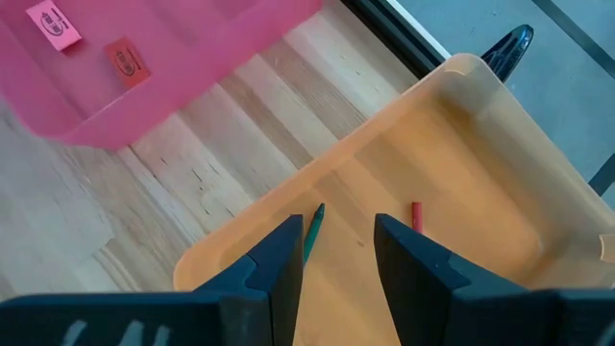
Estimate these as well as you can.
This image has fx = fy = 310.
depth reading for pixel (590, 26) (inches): 53
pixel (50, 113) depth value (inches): 9
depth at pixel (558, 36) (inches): 52
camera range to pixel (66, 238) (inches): 9
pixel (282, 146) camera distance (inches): 10
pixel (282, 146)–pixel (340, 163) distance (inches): 2
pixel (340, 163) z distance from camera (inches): 11
